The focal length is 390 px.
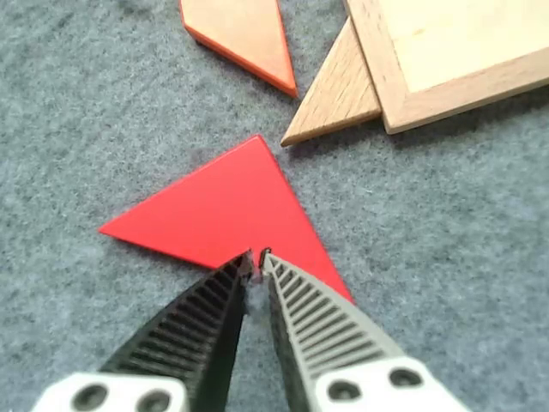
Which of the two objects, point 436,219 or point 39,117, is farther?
point 39,117

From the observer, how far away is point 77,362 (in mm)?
145

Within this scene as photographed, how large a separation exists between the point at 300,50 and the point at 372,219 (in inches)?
2.58

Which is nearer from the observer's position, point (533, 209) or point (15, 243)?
point (533, 209)

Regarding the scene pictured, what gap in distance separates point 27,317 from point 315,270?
11.4 centimetres

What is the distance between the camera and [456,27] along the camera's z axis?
0.128 metres

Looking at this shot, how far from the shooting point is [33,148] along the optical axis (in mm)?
156

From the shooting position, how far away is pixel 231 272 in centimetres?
11.5

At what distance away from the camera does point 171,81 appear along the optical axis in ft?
0.484

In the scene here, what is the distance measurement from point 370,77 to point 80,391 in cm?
11.4

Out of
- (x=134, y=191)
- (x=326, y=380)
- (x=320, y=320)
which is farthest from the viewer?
(x=134, y=191)

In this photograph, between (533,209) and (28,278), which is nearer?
(533,209)

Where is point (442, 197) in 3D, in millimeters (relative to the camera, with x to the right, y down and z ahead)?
(55, -3, 128)

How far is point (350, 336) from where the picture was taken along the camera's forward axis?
0.085 meters

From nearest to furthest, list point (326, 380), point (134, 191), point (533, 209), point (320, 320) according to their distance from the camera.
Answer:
1. point (326, 380)
2. point (320, 320)
3. point (533, 209)
4. point (134, 191)

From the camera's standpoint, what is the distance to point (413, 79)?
0.128 metres

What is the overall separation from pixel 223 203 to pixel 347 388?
0.249 feet

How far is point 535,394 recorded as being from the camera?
0.119 metres

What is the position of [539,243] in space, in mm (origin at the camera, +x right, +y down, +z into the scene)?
(83, 12, 122)

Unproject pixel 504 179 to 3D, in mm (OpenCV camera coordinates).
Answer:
(74, -8, 125)

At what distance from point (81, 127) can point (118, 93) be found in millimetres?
20

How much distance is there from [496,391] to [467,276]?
3.6 cm

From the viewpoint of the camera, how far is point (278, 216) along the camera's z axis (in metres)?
0.128
